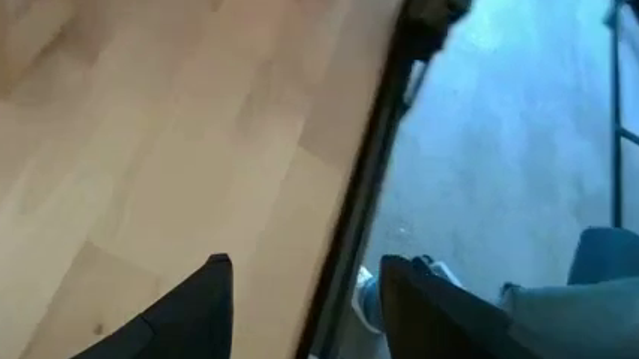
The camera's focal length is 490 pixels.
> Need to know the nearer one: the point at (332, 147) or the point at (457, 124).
the point at (332, 147)
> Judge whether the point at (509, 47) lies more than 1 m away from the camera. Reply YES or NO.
YES
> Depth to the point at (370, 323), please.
1.30 m
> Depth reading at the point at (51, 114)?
0.26 m
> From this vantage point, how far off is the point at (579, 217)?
2.02 m
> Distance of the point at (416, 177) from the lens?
1.59 m
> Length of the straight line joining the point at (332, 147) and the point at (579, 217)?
1.94 m
